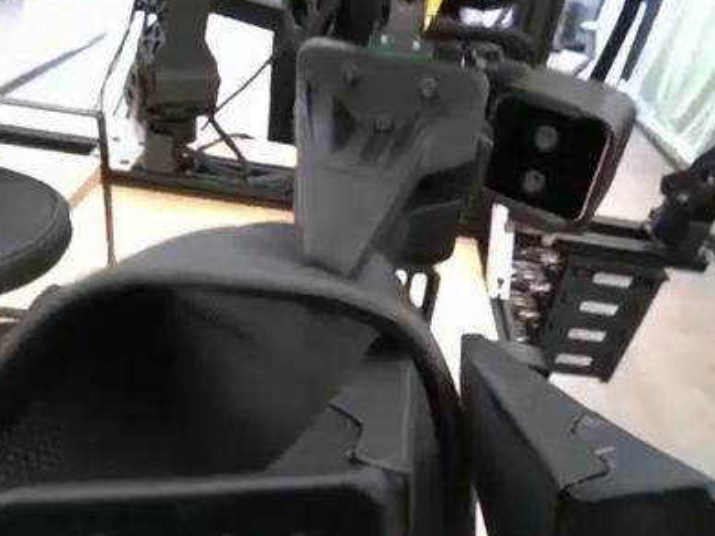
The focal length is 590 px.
Of point (242, 319) and point (458, 64), which has the smaller depth?
Point (242, 319)

How far away does point (553, 147) sit from the point where this was shot?
Around 20.8 centimetres

please estimate depth for point (615, 452)
Around 6.3 centimetres

